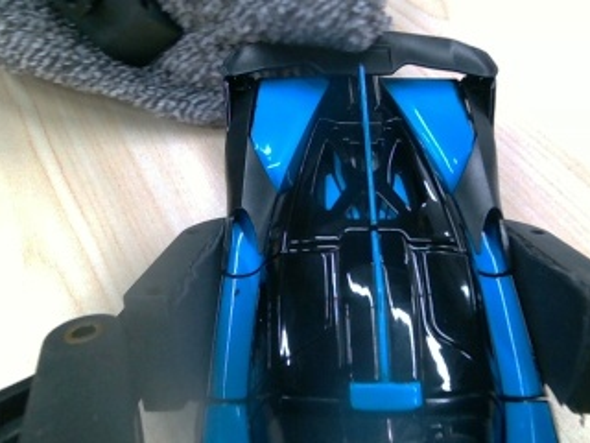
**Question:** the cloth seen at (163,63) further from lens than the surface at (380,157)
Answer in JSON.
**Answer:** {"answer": true}

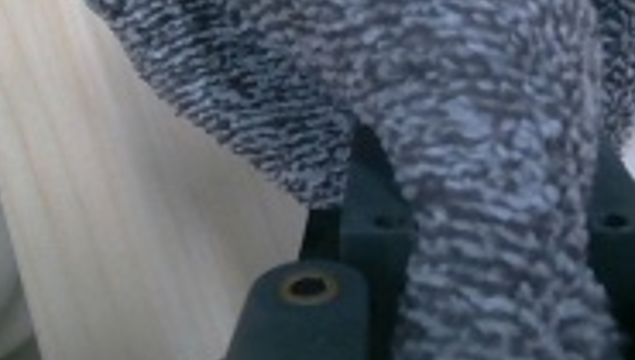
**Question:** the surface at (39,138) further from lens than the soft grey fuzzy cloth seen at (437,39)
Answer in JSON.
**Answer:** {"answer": true}

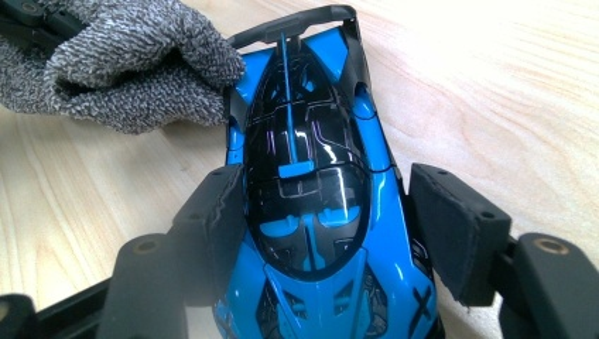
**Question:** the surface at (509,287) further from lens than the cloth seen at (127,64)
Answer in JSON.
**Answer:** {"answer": false}

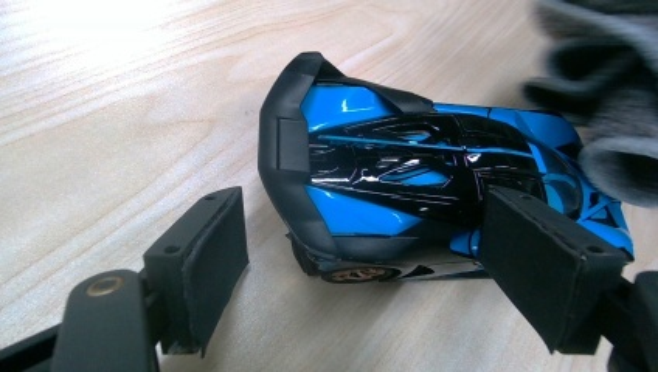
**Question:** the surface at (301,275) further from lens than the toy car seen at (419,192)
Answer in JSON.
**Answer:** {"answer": true}

